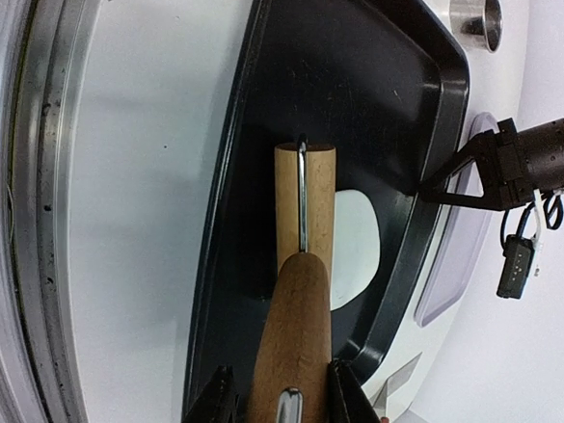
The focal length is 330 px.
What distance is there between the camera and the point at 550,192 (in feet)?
0.704

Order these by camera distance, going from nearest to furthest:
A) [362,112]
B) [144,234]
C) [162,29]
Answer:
[162,29]
[144,234]
[362,112]

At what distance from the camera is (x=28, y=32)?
0.267 feet

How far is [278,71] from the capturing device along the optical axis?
0.153 m

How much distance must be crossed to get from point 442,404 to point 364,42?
0.833 metres

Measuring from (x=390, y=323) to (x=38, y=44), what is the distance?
349mm

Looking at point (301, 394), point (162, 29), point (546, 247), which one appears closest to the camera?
point (301, 394)

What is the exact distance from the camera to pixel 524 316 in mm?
538

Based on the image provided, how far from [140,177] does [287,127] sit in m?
0.079

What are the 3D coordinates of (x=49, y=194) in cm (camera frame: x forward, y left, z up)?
(10.8, 9.1, 0.7)

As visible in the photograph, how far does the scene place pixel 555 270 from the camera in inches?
19.48

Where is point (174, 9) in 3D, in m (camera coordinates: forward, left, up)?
(0.111, 0.043, 0.081)

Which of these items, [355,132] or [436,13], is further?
[436,13]

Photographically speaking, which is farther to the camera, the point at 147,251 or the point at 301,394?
the point at 147,251

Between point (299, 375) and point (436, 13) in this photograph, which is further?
point (436, 13)

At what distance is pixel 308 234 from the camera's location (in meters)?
0.157

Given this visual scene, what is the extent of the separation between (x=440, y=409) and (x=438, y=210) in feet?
2.214

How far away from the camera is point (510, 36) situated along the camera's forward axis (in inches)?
16.01

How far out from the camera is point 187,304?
0.533ft

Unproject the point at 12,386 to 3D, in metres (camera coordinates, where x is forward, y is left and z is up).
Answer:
(0.100, 0.122, -0.080)

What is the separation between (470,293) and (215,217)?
0.685 m

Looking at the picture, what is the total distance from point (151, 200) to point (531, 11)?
81.3 centimetres

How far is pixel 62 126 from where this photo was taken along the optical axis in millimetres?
101
